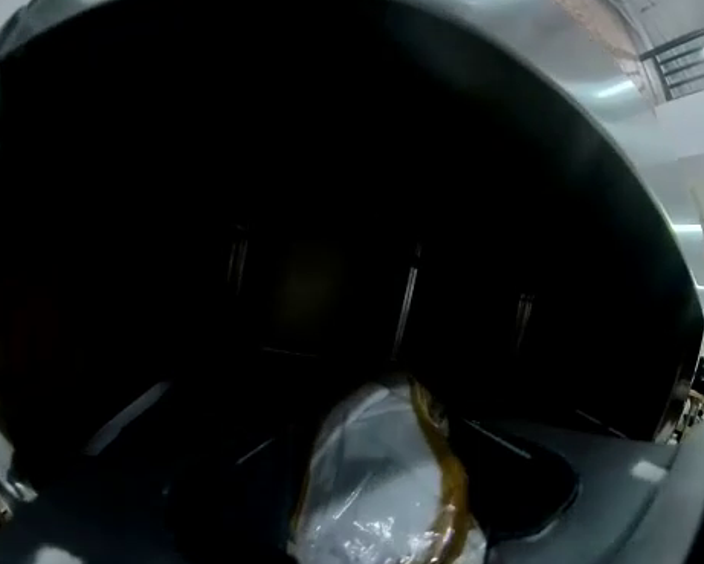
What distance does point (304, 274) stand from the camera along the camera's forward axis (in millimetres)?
470

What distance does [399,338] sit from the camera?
1.603 ft

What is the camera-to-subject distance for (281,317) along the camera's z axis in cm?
46.8

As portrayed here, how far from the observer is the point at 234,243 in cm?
43.5

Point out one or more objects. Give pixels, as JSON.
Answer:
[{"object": "slipper", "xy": [377, 508]}]

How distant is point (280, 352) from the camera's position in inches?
18.46

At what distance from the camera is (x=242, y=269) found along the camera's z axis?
0.45m

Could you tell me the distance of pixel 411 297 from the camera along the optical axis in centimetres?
48.6
